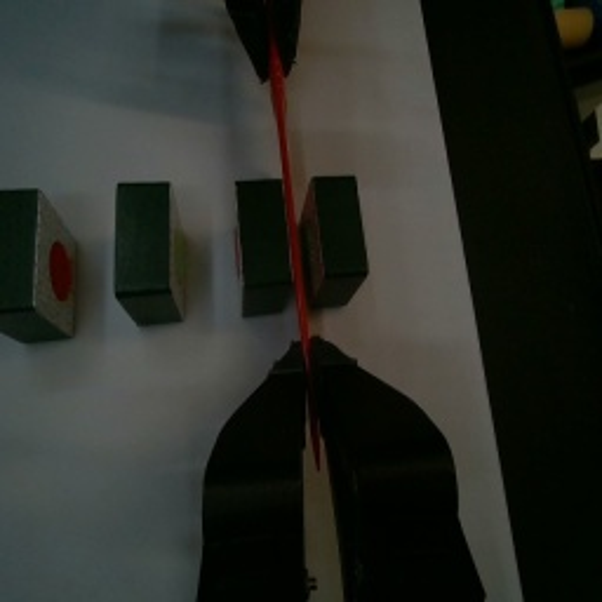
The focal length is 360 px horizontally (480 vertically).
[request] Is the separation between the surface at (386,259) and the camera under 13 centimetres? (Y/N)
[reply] N.
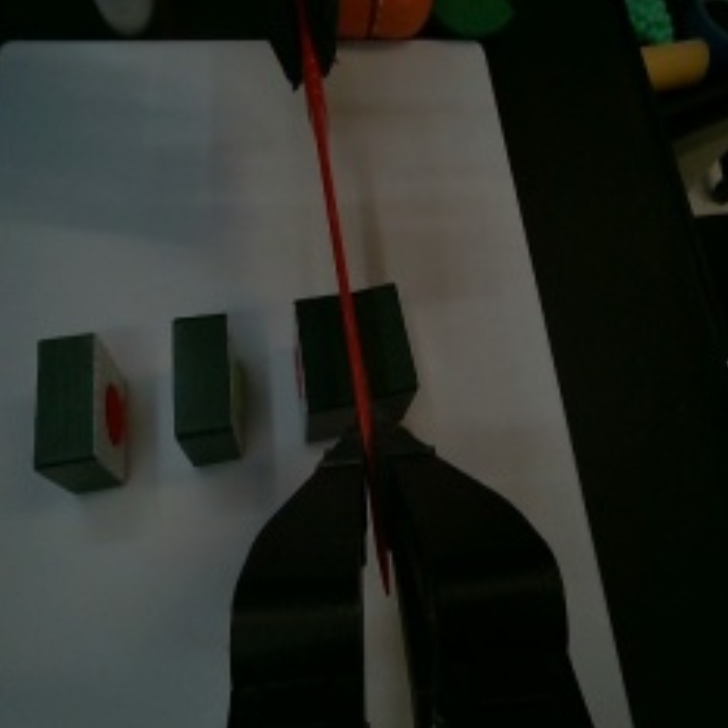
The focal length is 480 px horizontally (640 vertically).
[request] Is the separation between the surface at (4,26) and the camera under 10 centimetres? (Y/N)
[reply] N.
